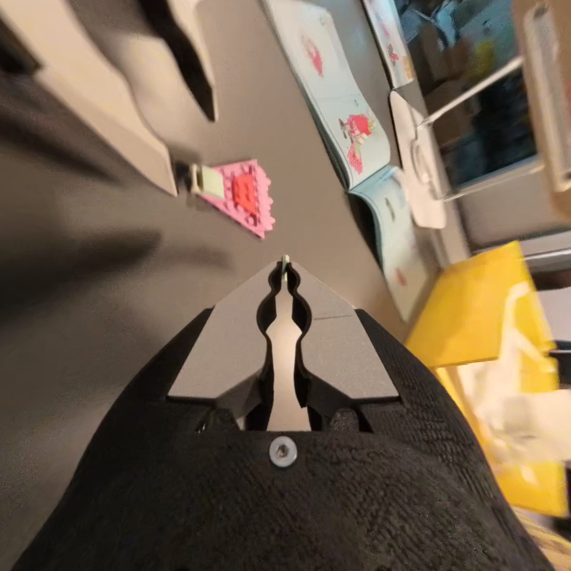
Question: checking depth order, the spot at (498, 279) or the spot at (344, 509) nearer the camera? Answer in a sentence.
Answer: Pretty sure it's the spot at (344, 509).

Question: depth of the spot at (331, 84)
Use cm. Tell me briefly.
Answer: 27.5cm or so.

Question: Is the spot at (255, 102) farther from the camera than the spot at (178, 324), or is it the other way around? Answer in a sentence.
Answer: The spot at (255, 102) is further away.

